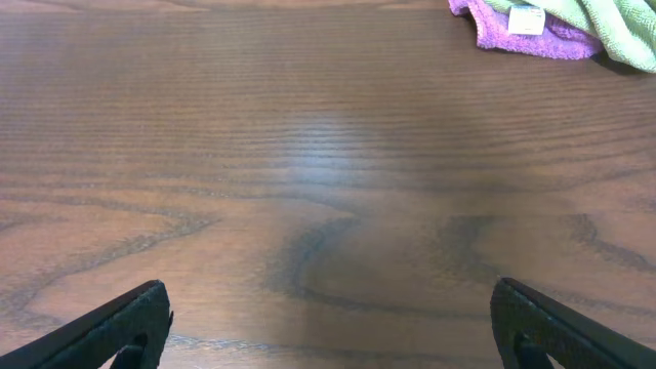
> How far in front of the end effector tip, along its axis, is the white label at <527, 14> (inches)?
Approx. 7.1 inches.
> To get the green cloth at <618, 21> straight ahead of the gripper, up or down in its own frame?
Go up.
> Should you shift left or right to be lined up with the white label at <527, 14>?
For the white label at <527, 14>, it's right.
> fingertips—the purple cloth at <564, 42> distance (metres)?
0.262 metres from the fingertips.
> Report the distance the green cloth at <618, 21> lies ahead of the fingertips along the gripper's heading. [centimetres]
About 16.5 centimetres along the axis.
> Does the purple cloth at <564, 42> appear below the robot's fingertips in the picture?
No.
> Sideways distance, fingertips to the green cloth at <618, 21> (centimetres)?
Probably 18.7 centimetres right.
